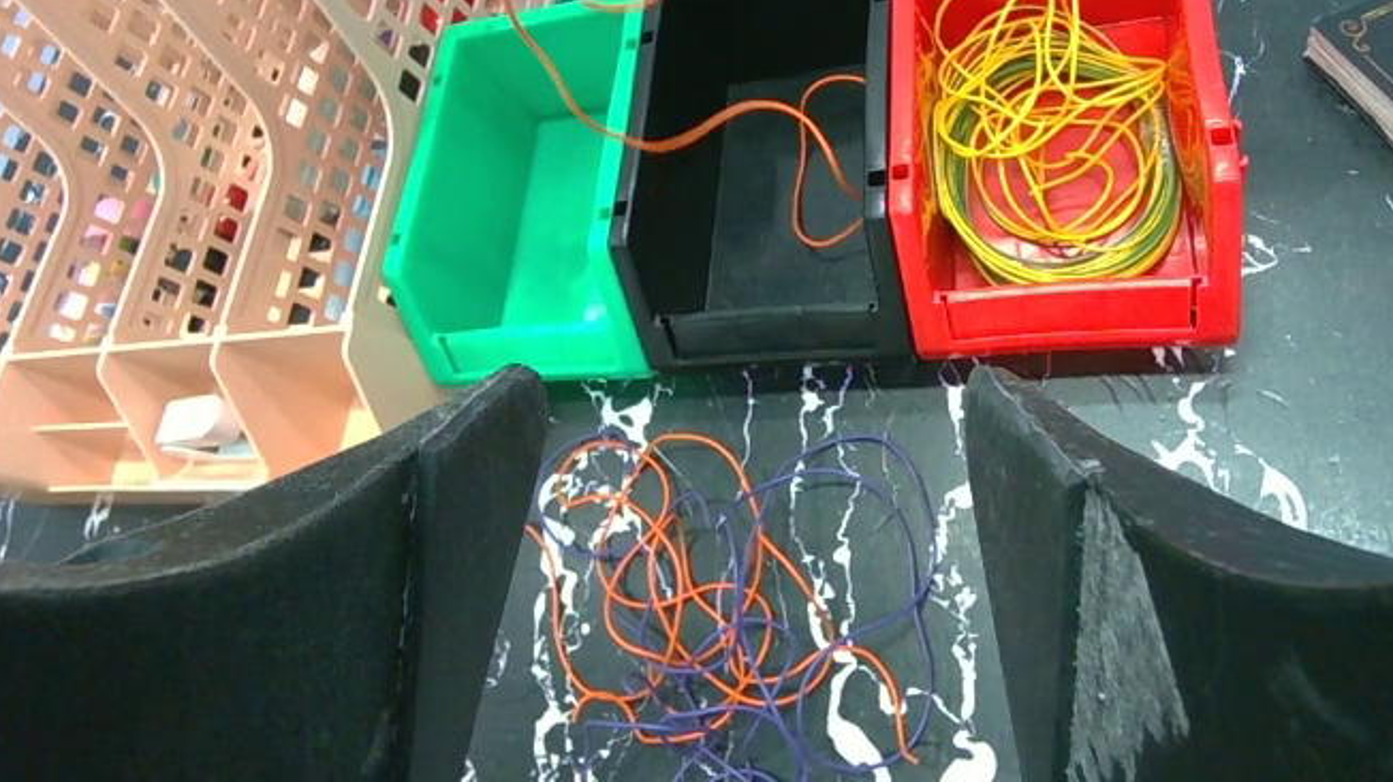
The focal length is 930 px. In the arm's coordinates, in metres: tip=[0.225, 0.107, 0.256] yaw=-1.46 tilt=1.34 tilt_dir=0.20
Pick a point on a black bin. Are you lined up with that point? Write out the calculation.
Black bin: pixel (755, 330)
Spot straight below the gripper: (1006, 578)
Gap right in the image ≈ -0.087 m
Gap up in the image ≈ 0.102 m
Image right, in the arm's axes = (cos(yaw), sin(yaw)) = (cos(-1.46), sin(-1.46)) = (0.111, -0.994)
Image up, in the arm's axes = (-sin(yaw), cos(yaw)) = (0.994, 0.111)
Move = gap right * image right + gap up * image up = -0.087 * (0.111, -0.994) + 0.102 * (0.994, 0.111) = (0.092, 0.098) m
Target = tip + move = (0.225, 0.107) + (0.092, 0.098) = (0.317, 0.205) m
Length of the move = sqrt(0.092^2 + 0.098^2) = 0.134 m
Lined up (within 0.02 m)? 0.134 >= 0.02, so no
